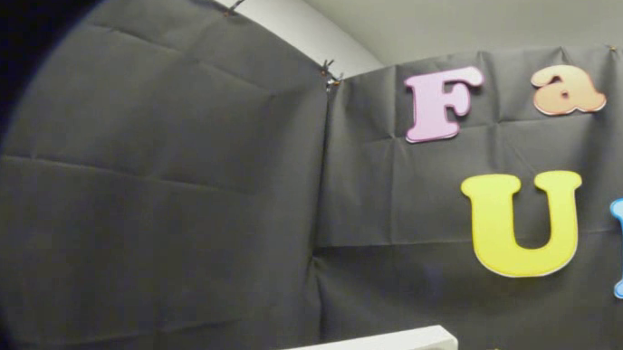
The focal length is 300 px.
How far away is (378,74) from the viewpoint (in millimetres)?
1251

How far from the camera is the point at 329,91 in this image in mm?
1414

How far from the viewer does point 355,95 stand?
1.277m

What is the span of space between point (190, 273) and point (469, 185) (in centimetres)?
84.4

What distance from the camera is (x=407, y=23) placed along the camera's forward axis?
2442 millimetres

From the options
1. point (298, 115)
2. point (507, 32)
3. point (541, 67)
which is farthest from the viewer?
point (507, 32)

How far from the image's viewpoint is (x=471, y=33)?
7.342 feet

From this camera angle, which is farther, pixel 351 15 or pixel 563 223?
pixel 351 15

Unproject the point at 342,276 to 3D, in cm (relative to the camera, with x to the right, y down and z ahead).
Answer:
(9.5, 39.1, 93.2)

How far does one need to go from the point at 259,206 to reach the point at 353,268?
1.284 ft

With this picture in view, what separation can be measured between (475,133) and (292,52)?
0.892 m

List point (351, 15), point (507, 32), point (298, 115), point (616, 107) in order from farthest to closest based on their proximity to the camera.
point (351, 15) > point (507, 32) > point (298, 115) > point (616, 107)

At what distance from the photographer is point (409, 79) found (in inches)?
43.59

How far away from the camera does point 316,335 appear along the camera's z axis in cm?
91.0

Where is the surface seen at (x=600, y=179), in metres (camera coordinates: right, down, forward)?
(0.779, -0.037, 0.505)

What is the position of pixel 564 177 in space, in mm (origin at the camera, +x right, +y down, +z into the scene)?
(681, -29, 575)

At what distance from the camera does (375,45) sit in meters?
2.920

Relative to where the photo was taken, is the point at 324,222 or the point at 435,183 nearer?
the point at 435,183

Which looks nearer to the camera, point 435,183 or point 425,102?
point 435,183

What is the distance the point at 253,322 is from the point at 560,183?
3.371 ft

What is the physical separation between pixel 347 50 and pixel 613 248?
290.1cm

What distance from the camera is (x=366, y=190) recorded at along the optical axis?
1010mm

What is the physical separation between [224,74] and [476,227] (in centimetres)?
99.2
